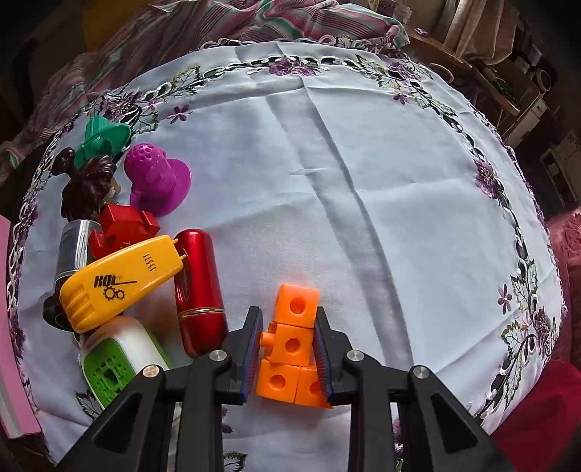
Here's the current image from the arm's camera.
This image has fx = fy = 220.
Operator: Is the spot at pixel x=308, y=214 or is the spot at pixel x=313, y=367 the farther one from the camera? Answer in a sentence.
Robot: The spot at pixel x=308, y=214 is further.
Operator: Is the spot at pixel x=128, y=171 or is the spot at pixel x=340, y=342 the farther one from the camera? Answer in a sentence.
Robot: The spot at pixel x=128, y=171 is further.
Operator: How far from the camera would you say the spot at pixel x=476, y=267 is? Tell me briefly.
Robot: Roughly 0.139 m from the viewpoint.
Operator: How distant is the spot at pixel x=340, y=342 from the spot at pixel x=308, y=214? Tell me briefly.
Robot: Roughly 0.088 m in a straight line.
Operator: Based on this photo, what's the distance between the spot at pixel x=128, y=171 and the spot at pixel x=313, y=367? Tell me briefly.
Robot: Roughly 0.166 m.
